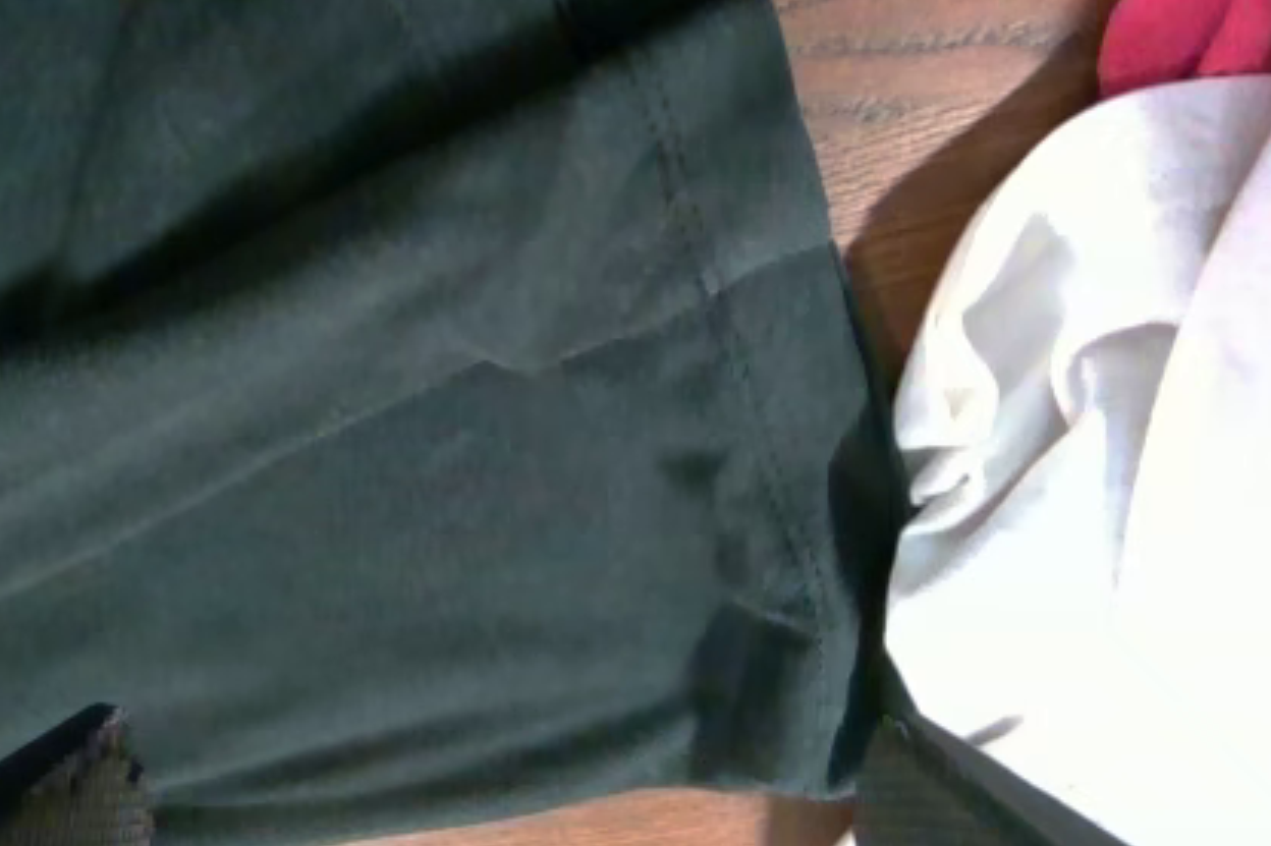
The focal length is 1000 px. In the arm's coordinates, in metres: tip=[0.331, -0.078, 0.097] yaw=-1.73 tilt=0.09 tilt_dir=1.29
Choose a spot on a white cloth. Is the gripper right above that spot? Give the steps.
White cloth: at (1232, 661)
Spot straight below the gripper: (551, 357)
Offset right in the image ≈ 0.109 m
Offset up in the image ≈ -0.028 m
Image right, in the arm's axes = (cos(yaw), sin(yaw)) = (cos(-1.73), sin(-1.73)) = (-0.159, -0.987)
Image up, in the arm's axes = (-sin(yaw), cos(yaw)) = (0.987, -0.159)
Move = offset right × image right + offset up × image up = 0.109 × (-0.159, -0.987) + (-0.028) × (0.987, -0.159) = (-0.045, -0.103) m
New position = tip + move = (0.331, -0.078) + (-0.045, -0.103) = (0.286, -0.181) m
Length of the move = √((-0.045)² + (-0.103)²) = 0.112 m
Lined up (within 0.02 m)? 0.112 ≥ 0.02, so no
